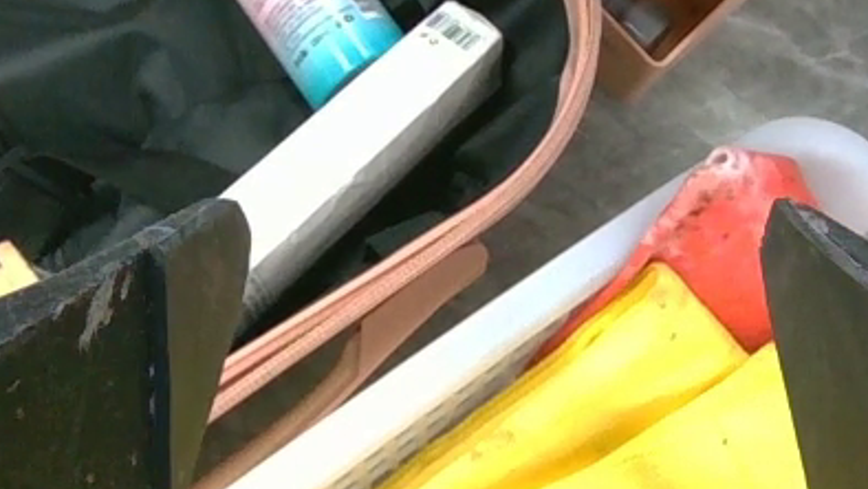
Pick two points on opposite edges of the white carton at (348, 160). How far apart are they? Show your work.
Actual size ≈ 3.7 cm
Edge pixels: (308, 117), (384, 198)
Apparent size = √((384 - 308)² + (198 - 117)²) = 111 px
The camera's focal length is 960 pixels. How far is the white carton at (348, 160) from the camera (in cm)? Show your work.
Depth = focal length · actual size / apparent size = 960 · 3.7 / 111 = 32.0 cm
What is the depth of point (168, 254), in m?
0.119
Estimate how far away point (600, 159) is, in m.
0.411
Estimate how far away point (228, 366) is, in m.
0.241
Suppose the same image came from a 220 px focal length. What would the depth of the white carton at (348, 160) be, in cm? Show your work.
Depth = focal length · actual size / apparent size = 220 · 3.7 / 111 = 7.3 cm
